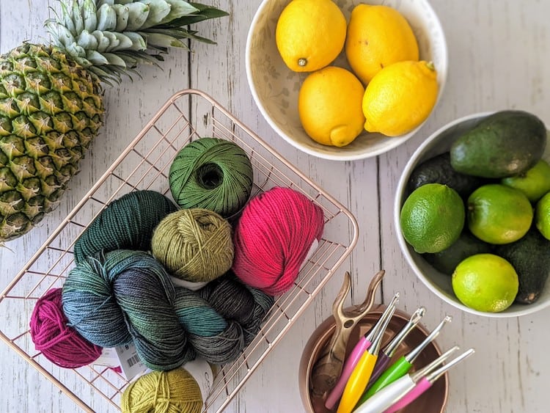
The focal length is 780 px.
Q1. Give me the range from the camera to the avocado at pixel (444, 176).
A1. About 779 mm.

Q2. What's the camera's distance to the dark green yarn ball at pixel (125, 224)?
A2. About 759 mm.

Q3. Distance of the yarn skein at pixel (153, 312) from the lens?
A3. About 711 mm.

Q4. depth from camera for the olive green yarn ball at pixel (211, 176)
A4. About 804 mm.

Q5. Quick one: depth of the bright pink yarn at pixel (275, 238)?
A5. About 747 mm.

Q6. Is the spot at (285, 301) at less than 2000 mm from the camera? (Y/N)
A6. Y.

